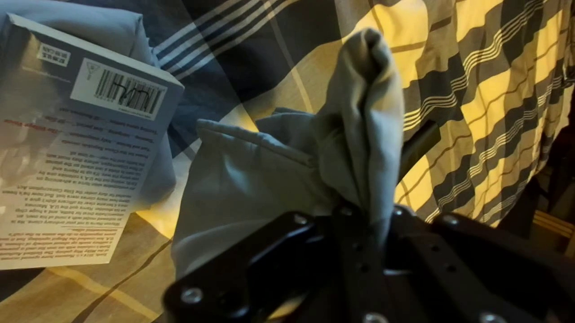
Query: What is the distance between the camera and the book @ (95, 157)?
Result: 9.6 in
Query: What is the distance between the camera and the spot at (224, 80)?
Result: 13.4 in
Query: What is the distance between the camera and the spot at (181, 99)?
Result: 12.7 in
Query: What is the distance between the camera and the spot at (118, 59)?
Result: 9.0 in
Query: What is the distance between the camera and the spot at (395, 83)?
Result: 4.6 in
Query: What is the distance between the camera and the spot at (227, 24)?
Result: 12.5 in
